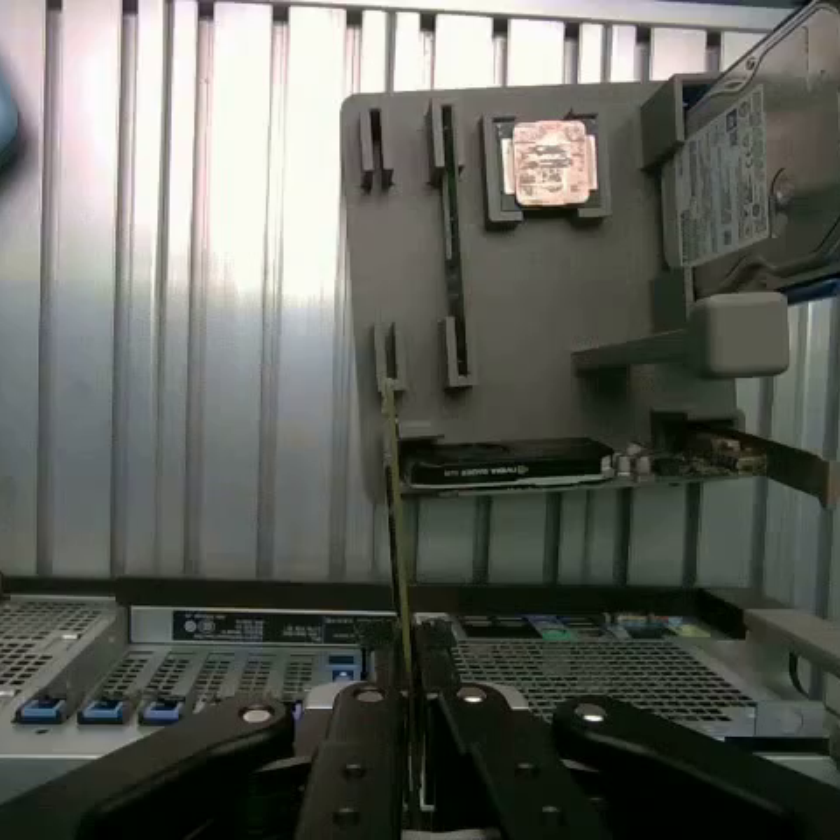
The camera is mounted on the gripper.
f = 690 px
> To slide the hard drive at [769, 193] away from the centre of the photo, which side of it should you push on, right or left?
left
> If a robot sorting these two by position mixed up its rule and ordered them right-to-left instead of left-to-right, which comes first, the processor chip at [552, 147] or the hard drive?
the hard drive
> Is the processor chip at [552, 147] closer to the image's left edge than to its right edge?
no
